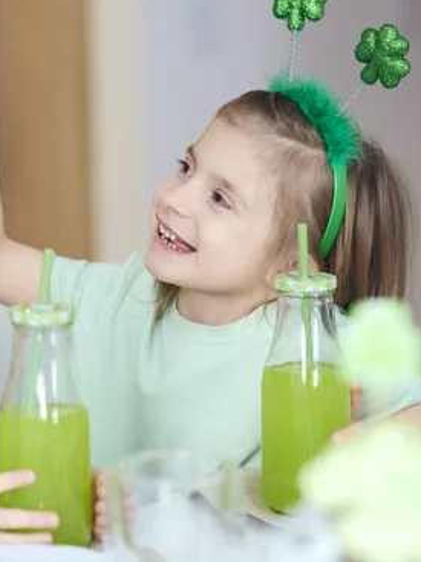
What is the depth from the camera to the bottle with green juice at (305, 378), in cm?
170.5
